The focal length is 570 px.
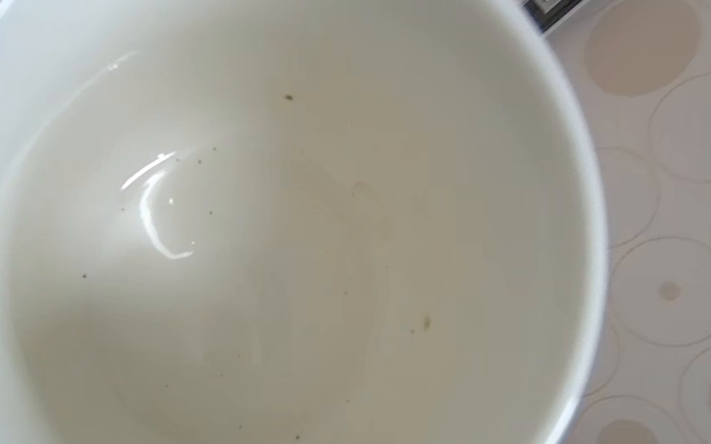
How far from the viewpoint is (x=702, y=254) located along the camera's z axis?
63.1cm

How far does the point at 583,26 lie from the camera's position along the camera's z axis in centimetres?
71.8

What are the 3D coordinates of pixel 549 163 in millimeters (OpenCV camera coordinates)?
(23, -7, 78)

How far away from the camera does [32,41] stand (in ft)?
0.207

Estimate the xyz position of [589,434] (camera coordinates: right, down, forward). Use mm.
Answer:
(242, 215, 654)

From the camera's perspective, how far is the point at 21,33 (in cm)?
6.2

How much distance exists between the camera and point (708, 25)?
657 mm

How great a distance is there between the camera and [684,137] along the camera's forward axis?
652 millimetres

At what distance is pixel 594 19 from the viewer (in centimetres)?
71.3

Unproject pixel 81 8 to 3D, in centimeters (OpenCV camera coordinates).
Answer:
(-3.4, -2.4, 6.7)

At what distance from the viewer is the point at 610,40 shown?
0.702 m

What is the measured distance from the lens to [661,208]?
654 millimetres
